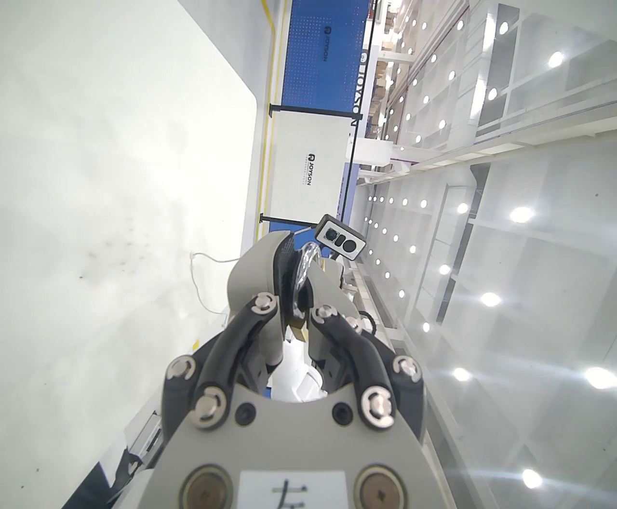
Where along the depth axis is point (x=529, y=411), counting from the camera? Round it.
3.7 meters from the camera.
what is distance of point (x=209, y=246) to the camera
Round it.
I'd say 0.5 meters.
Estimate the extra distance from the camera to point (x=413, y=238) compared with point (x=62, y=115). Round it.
It's 7.0 meters farther away.
